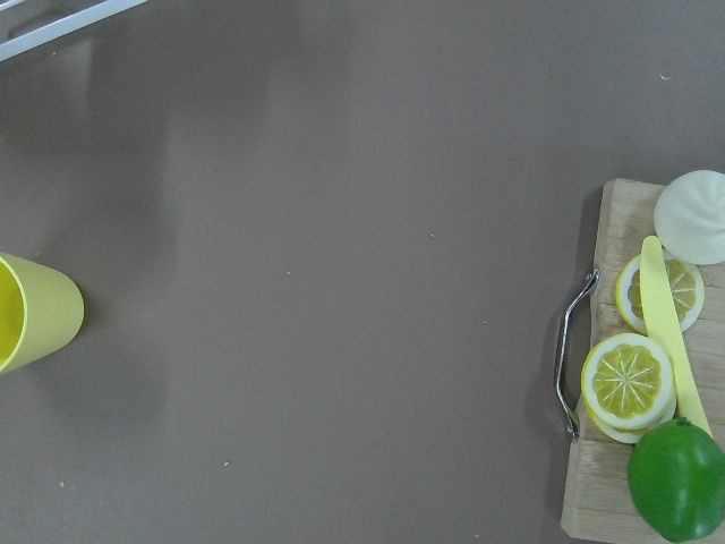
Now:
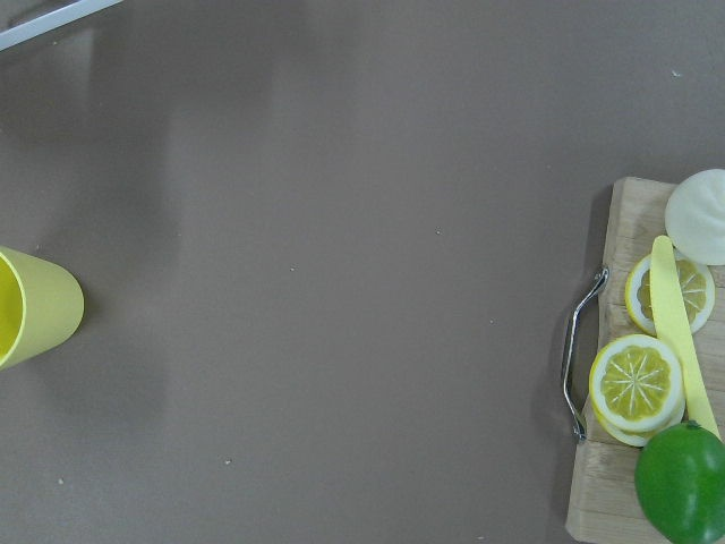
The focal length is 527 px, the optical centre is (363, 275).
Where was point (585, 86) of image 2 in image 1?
[574, 90]
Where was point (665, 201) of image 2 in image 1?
[654, 202]
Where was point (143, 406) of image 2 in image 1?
[142, 409]
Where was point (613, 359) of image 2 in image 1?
[604, 358]
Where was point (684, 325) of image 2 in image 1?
[674, 324]
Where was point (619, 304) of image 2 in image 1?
[610, 303]
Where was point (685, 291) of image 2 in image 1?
[675, 291]
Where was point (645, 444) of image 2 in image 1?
[637, 441]
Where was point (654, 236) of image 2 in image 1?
[643, 236]
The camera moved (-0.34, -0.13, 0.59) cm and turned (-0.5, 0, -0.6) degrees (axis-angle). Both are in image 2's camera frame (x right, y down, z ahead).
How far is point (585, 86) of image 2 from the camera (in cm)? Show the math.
Match in image 1: (574, 90)
Lens distortion: small
Corrected for the turn = (574, 90) rotated by (0.5, 0, 0.6) degrees = (577, 87)
Parallax in x = 577 − 585 = -8 px, too small to triangulate
Estimated depth ≈ 36.2 cm
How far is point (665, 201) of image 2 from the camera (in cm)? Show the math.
Match in image 1: (654, 202)
Lens distortion: small
Corrected for the turn = (654, 202) rotated by (0.5, 0, 0.6) degrees = (655, 200)
Parallax in x = 655 − 665 = -10 px
Pixels from centre = 655 − 363 = 292 px
Depth = (focal length × move right − pixels from centre × move ahead) / parallax = (527 × (-0.34) − 292 × 0.59) / (-10) = (-179.18 − 172.28) / (-10) = -351.46 / (-10) = 35.1 cm
